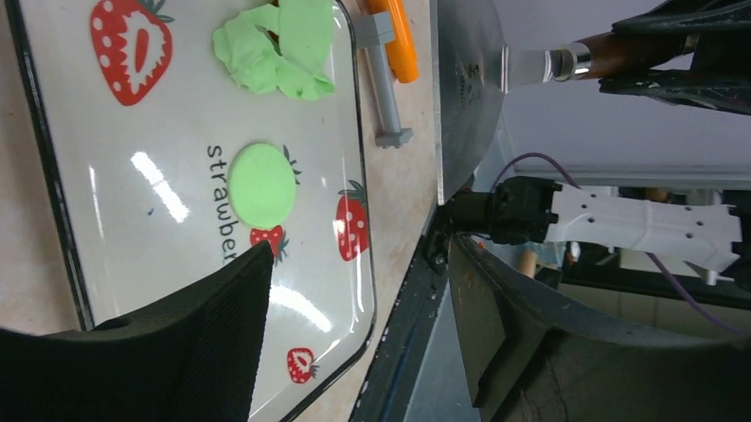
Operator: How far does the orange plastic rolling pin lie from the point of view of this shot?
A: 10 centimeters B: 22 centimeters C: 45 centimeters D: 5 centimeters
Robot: C
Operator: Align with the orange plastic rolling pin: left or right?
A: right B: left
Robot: A
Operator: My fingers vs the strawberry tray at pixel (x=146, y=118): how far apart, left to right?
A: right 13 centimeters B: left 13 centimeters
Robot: B
